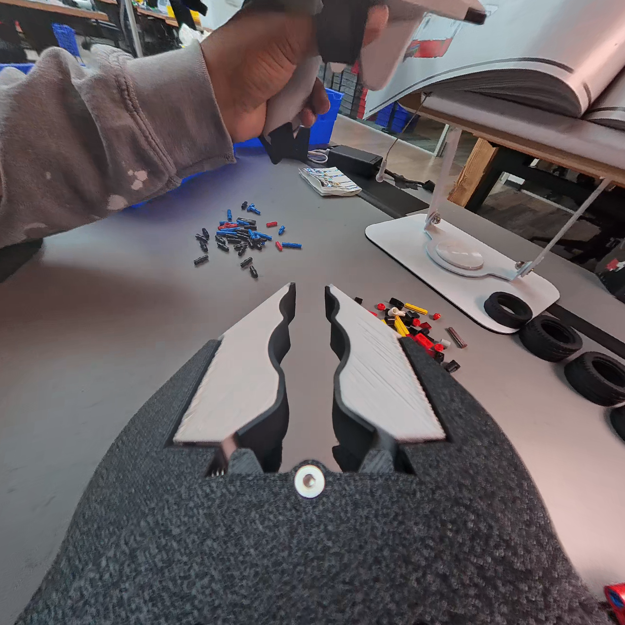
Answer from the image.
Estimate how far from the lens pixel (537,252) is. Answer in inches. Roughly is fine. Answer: ~16 in
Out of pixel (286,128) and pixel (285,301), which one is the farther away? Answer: pixel (286,128)
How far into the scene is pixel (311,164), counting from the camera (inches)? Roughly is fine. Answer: ~22 in
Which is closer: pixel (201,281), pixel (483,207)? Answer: pixel (201,281)
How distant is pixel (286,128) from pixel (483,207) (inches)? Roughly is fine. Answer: ~115 in
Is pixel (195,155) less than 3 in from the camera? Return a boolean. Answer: false
